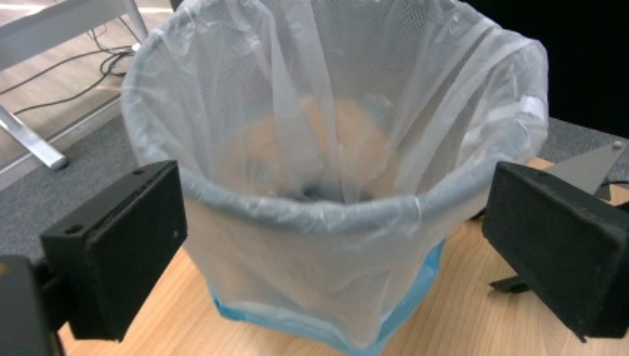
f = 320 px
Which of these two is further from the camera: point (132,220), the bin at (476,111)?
the bin at (476,111)

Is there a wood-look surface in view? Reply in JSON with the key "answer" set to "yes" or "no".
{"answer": "yes"}

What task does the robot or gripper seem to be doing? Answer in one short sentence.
It seems to be dropping something into a lined trash bin, or about to, though no held item is clearly visible.

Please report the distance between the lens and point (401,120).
30 centimetres

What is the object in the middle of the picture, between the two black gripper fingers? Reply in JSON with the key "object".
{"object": "trash bin with a plastic liner"}

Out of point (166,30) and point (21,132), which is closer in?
point (166,30)

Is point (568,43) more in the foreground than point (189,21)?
no

